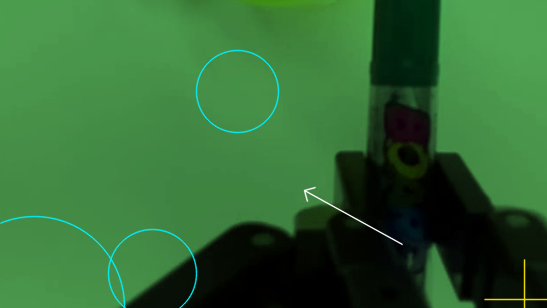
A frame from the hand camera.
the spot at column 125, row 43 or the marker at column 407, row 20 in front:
the marker at column 407, row 20
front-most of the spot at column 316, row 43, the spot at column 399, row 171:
the spot at column 399, row 171
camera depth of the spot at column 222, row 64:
320 millimetres
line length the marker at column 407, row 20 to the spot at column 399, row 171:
37 millimetres
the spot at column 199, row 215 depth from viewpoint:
340 millimetres
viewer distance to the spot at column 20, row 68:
346 millimetres
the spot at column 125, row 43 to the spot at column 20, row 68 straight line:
63 millimetres
